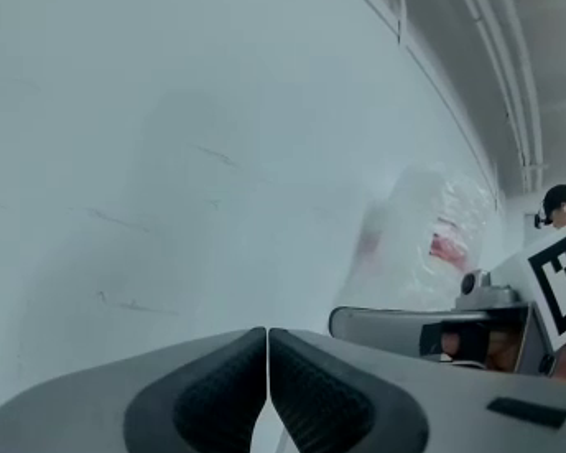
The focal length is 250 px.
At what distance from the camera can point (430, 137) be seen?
967 mm

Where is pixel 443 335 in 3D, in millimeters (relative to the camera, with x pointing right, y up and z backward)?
(101, -68, -137)

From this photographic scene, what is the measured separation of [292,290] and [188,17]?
0.650m

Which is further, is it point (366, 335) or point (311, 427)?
point (366, 335)

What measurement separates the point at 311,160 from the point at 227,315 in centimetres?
39.9

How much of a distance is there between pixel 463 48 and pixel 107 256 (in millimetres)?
1921

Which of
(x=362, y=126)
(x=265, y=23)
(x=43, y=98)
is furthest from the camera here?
(x=362, y=126)

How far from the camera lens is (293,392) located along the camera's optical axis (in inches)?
3.63

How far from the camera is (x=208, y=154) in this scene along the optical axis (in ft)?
1.452

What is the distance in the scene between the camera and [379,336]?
15.0 centimetres

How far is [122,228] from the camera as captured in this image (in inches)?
14.03

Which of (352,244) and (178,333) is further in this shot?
(352,244)

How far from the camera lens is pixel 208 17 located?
0.428 metres

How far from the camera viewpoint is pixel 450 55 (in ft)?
3.749

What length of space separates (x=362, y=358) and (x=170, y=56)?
1.779 ft

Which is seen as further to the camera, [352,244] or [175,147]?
[352,244]

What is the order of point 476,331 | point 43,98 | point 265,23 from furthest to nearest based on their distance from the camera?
point 265,23
point 43,98
point 476,331

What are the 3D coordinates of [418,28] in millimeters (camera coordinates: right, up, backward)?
(743, 1025, -1017)

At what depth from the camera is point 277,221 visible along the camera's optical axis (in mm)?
536

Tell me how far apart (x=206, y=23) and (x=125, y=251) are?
0.499 meters

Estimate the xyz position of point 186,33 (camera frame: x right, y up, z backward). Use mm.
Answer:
(-192, 398, -405)

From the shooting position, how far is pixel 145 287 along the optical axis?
1.239ft

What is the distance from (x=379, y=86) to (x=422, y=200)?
411 mm
